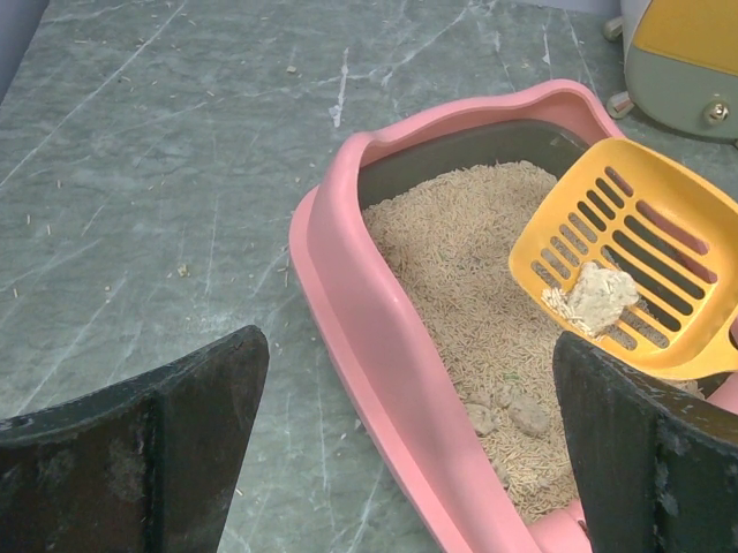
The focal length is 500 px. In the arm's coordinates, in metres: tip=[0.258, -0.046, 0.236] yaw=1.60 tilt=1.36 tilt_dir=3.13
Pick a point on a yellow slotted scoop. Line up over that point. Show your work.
Yellow slotted scoop: pixel (632, 216)
Spot straight below the gripper: (363, 433)
Error right in the image ≈ 0.128 m
Error up in the image ≈ 0.100 m
Image right, in the arm's axes = (cos(yaw), sin(yaw)) = (cos(1.60), sin(1.60)) = (-0.029, 1.000)
Image up, in the arm's axes = (-sin(yaw), cos(yaw)) = (-1.000, -0.029)
Move = error right · image right + error up · image up = 0.128 · (-0.029, 1.000) + 0.100 · (-1.000, -0.029) = (-0.104, 0.125) m
Goal = tip + move = (0.258, -0.046) + (-0.104, 0.125) = (0.154, 0.079) m
Distance to move = √((-0.104)² + 0.125²) = 0.163 m
Lined up before the move (within 0.02 m)? 0.163 ≥ 0.02, so no
